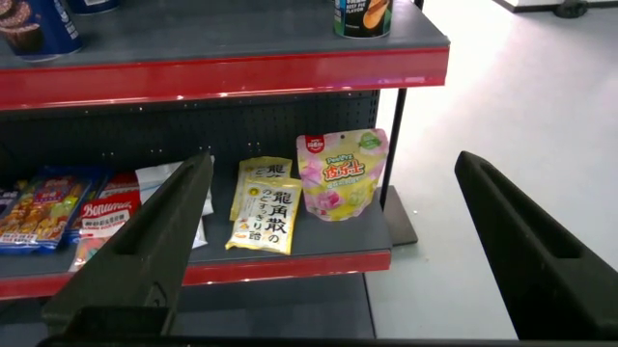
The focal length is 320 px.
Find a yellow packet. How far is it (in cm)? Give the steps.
Pixel: (263, 230)
Opposite edges: (239, 210), (293, 220)
Apparent size = √((293 − 239)² + (220 − 210)²) = 55 px
True size ≈ 11.8 cm
Distance from the camera = focal length × true size / apparent size = 320 × 11.8 / 55 = 68.7 cm
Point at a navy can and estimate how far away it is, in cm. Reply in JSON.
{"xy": [37, 28], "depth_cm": 30.7}
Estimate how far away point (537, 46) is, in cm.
229.4
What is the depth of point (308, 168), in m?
0.602
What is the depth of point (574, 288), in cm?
7.0
